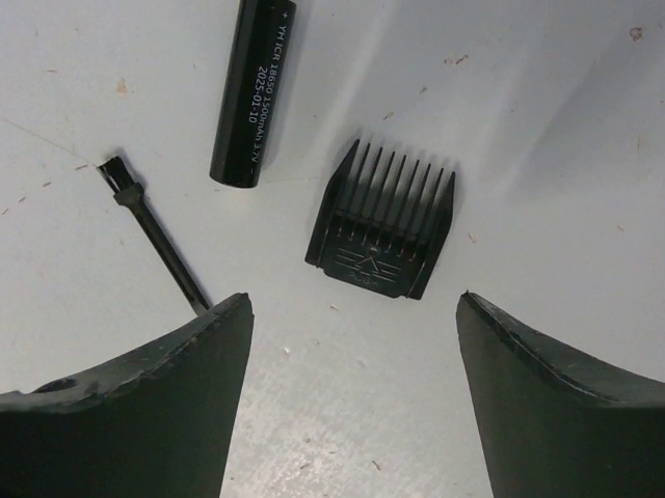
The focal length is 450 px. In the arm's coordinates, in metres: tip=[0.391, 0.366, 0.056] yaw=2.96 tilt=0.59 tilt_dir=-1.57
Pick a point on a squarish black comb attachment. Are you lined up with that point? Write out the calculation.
Squarish black comb attachment: pixel (383, 218)
Where the gripper would land: (364, 269)
Error right in the picture: about 0.007 m
Error up in the picture: about 0.022 m
Picture right, in the arm's axes = (cos(yaw), sin(yaw)) = (cos(2.96), sin(2.96)) = (-0.984, 0.181)
Picture up, in the arm's axes = (-sin(yaw), cos(yaw)) = (-0.181, -0.984)
Move = error right * picture right + error up * picture up = 0.007 * (-0.984, 0.181) + 0.022 * (-0.181, -0.984) = (-0.011, -0.020) m
Target = tip + move = (0.391, 0.366) + (-0.011, -0.020) = (0.380, 0.346) m
Distance to move = sqrt((-0.011)^2 + (-0.020)^2) = 0.023 m
Lined up (within 0.02 m)? 0.023 >= 0.02, so no
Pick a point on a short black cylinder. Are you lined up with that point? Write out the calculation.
Short black cylinder: pixel (262, 26)
Where the gripper would land: (364, 269)
Error right in the picture: about -0.032 m
Error up in the picture: about 0.088 m
Picture right, in the arm's axes = (cos(yaw), sin(yaw)) = (cos(2.96), sin(2.96)) = (-0.984, 0.181)
Picture up, in the arm's axes = (-sin(yaw), cos(yaw)) = (-0.181, -0.984)
Move = error right * picture right + error up * picture up = -0.032 * (-0.984, 0.181) + 0.088 * (-0.181, -0.984) = (0.016, -0.092) m
Target = tip + move = (0.391, 0.366) + (0.016, -0.092) = (0.407, 0.274) m
Distance to move = sqrt(0.016^2 + (-0.092)^2) = 0.093 m
Lined up (within 0.02 m)? 0.093 >= 0.02, so no
